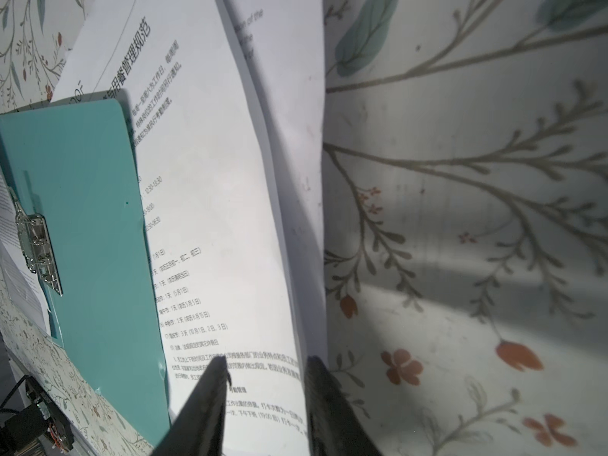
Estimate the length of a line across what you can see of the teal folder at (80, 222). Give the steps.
Real span ≈ 31.7 cm
Edges: (51, 107), (134, 427)
Apparent span = √((134 - 51)² + (427 - 107)²) = 331 px
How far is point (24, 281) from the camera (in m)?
0.412
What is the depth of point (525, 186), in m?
0.077
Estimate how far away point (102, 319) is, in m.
0.271
